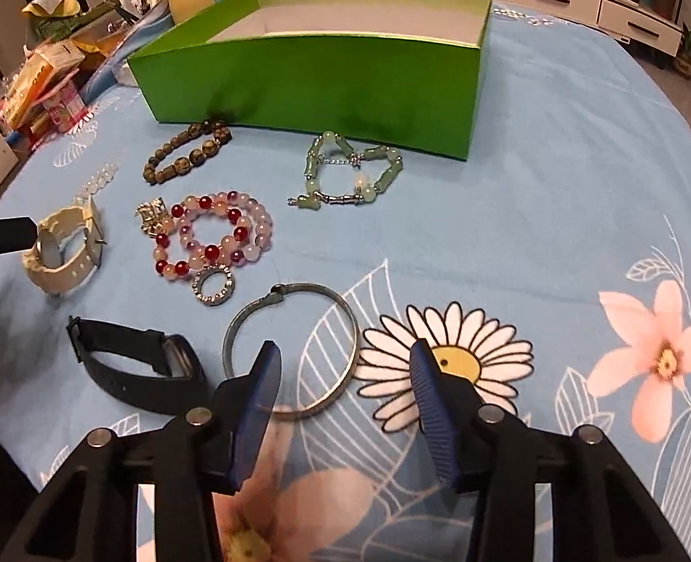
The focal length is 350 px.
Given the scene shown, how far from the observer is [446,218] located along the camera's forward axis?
0.571 feet

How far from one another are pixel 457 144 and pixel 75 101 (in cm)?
46.6

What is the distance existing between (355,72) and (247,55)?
7.3cm

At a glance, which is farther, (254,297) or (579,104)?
(579,104)

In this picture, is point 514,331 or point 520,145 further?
point 520,145

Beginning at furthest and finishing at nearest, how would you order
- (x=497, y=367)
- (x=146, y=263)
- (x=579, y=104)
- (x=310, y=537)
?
1. (x=579, y=104)
2. (x=146, y=263)
3. (x=497, y=367)
4. (x=310, y=537)

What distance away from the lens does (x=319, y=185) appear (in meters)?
0.196

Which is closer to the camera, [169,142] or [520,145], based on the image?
[520,145]

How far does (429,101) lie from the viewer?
16.8 centimetres

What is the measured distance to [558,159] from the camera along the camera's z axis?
18.9 centimetres

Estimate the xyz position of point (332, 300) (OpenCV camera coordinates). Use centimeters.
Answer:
(-0.6, 0.9, 15.8)

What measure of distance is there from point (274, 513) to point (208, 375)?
68 millimetres

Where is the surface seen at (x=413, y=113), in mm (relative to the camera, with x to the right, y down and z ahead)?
(39, -95, 180)

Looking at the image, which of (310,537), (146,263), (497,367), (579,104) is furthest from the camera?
(579,104)

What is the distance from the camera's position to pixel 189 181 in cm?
21.5

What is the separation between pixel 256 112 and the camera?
221 millimetres

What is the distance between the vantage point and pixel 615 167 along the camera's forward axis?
0.595 feet

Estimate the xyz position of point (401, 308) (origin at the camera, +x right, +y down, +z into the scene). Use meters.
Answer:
(0.024, 0.012, 0.152)

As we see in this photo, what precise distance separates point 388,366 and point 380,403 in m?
0.016

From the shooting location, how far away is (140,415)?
136mm

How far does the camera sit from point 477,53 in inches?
5.21

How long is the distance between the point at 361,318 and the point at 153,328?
0.350ft

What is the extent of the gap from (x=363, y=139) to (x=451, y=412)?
0.593 feet
